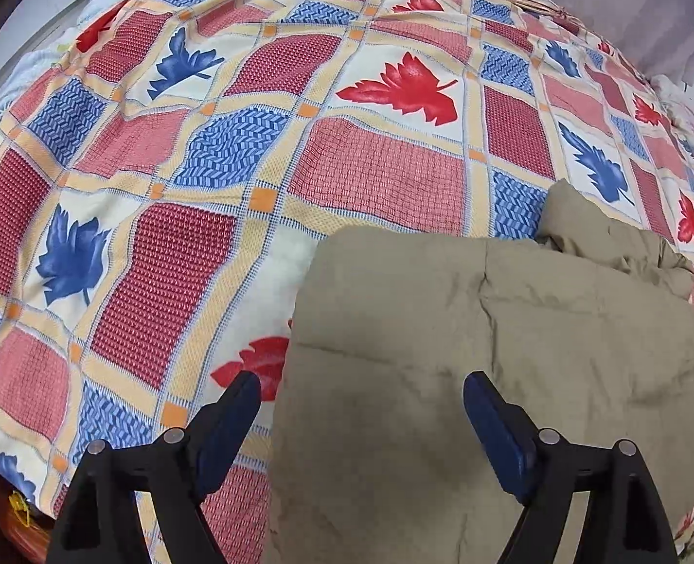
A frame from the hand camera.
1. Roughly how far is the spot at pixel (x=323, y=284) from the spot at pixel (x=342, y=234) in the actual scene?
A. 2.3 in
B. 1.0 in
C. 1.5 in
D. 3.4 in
C
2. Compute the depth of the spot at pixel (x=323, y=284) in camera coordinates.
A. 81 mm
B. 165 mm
B
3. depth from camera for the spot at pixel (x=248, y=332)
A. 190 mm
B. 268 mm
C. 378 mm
A
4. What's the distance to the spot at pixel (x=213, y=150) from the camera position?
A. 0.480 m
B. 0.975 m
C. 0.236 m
C
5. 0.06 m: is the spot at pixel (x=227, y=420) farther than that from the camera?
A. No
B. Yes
B
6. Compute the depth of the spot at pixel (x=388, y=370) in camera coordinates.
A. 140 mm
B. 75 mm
A
